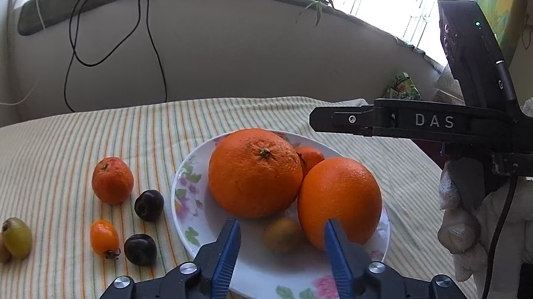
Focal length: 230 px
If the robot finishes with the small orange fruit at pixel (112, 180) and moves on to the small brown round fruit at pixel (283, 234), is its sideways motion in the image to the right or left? Right.
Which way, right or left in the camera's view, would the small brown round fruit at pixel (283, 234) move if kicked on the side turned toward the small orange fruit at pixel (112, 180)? Right.
